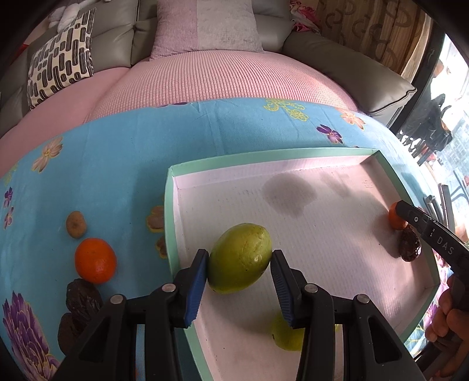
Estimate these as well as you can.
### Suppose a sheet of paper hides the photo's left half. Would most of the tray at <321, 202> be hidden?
No

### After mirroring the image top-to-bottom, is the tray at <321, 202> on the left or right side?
Right

